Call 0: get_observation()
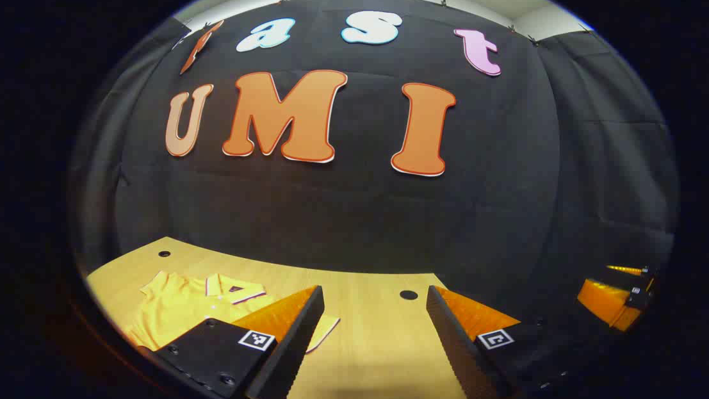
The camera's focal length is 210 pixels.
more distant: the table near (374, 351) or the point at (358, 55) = The point at (358, 55).
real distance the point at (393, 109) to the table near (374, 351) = 73 centimeters.
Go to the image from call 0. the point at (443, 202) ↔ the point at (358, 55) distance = 61 centimeters.
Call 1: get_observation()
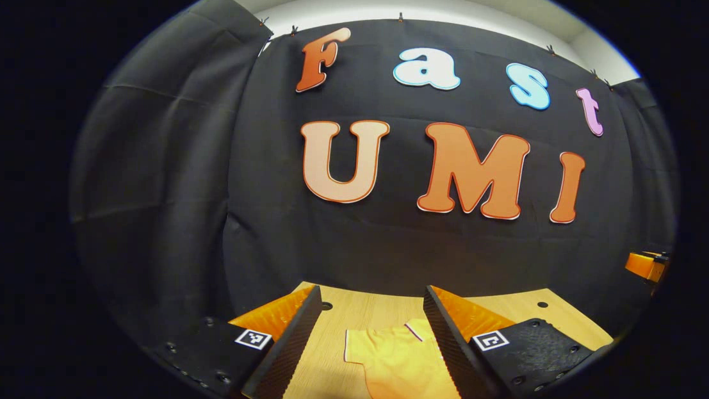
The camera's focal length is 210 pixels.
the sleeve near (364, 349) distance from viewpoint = 39 centimeters.
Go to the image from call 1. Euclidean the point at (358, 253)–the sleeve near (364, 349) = 40 centimeters.
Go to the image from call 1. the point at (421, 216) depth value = 66 centimeters.
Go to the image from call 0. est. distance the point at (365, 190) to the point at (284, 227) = 29 centimeters.
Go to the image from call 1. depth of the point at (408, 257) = 69 centimeters.
